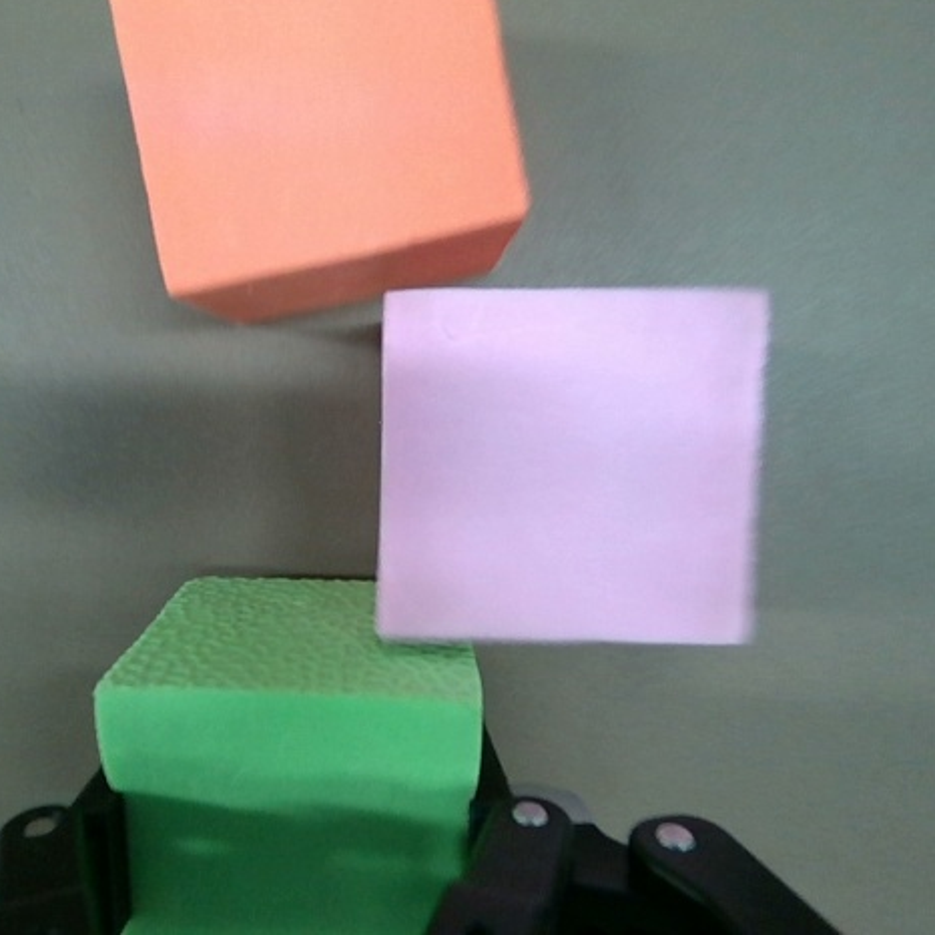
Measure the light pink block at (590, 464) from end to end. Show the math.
Physical span: about 6.1 cm
Edge pixels: (384, 461), (757, 467)
Span in the image = sqrt((757 - 384)^2 + (467 - 461)^2) = 373 px
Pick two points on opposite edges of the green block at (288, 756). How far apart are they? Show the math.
Physical span: about 6.0 cm
Edge pixels: (101, 756), (478, 756)
Span in the image = 478 - 101 = 377 px
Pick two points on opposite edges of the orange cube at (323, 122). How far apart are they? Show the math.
Physical span: about 6.1 cm
Edge pixels: (140, 154), (508, 90)
Span in the image = sqrt((508 - 140)^2 + (154 - 90)^2) = 374 px
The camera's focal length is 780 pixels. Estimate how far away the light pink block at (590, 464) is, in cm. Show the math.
Distance from the camera = focal length * physical span / span in the image = 780 * 6.1 / 373 = 12.8 cm
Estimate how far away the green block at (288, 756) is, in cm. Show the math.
Distance from the camera = focal length * physical span / span in the image = 780 * 6.0 / 377 = 12.4 cm
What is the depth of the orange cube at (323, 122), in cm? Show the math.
Distance from the camera = focal length * physical span / span in the image = 780 * 6.1 / 374 = 12.7 cm
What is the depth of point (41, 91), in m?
0.187
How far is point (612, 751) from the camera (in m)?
0.191
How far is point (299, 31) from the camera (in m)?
0.124
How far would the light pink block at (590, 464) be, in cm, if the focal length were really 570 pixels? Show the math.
Distance from the camera = focal length * physical span / span in the image = 570 * 6.1 / 373 = 9.3 cm
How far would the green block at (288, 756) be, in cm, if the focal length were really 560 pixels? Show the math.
Distance from the camera = focal length * physical span / span in the image = 560 * 6.0 / 377 = 8.9 cm
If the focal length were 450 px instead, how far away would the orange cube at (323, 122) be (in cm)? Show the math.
Distance from the camera = focal length * physical span / span in the image = 450 * 6.1 / 374 = 7.3 cm
